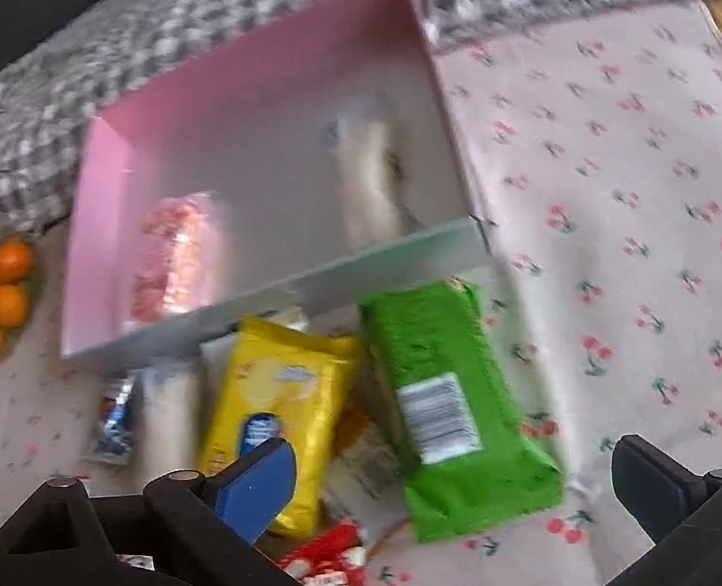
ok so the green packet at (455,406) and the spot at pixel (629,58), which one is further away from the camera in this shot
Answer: spot at pixel (629,58)
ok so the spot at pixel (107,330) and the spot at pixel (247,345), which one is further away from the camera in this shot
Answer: spot at pixel (107,330)
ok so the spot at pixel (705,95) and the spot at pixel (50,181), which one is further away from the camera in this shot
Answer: spot at pixel (50,181)
